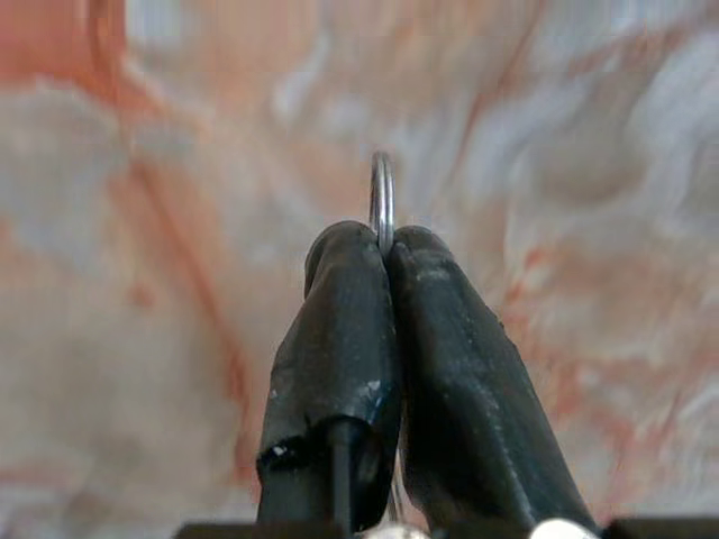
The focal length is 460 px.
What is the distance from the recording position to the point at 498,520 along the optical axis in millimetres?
61

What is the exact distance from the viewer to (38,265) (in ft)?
0.576

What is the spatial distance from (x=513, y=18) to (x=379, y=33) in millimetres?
50

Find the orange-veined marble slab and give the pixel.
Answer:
(562, 168)

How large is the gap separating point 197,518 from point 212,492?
2.6cm

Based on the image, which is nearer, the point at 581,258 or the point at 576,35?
the point at 576,35

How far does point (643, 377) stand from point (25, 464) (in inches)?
14.09

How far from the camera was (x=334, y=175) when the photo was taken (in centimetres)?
18.1

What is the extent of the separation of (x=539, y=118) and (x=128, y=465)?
26.5 cm

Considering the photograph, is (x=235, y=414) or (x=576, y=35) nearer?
(x=576, y=35)

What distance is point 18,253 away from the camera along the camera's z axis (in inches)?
6.75

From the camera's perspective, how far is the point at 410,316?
6.6 cm

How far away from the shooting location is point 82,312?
0.621ft

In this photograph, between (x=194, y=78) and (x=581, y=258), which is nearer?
(x=194, y=78)

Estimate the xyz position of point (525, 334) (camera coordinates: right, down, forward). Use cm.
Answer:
(9.4, 4.0, 24.6)

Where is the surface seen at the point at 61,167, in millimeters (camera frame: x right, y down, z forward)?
(-104, -33, 159)

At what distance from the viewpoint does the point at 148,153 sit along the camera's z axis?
0.163 meters

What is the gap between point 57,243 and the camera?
173 mm
